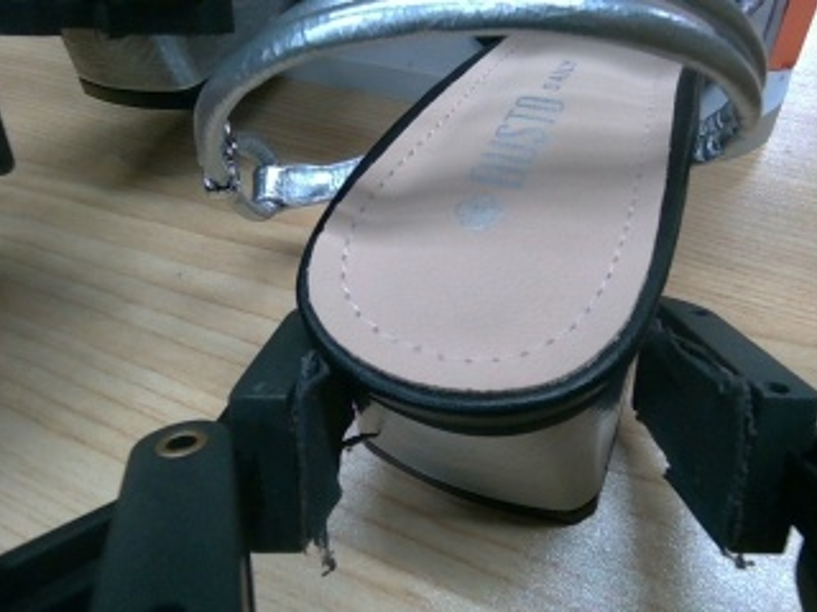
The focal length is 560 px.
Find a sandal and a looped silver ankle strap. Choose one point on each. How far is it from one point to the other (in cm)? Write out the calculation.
Sandal: pixel (491, 246), depth ≈ 7.8 cm
Looped silver ankle strap: pixel (695, 31), depth ≈ 6.6 cm
Offset across the image ≈ 3.4 cm
Depth offset = 7.8 - 6.6 = 1.2 cm
Distance = √(offset across the image² + depth offset²) = √(3.4² + 1.2²) = 3.6 cm
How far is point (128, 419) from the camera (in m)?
0.130
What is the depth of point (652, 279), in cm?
7.0
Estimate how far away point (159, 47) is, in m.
0.148
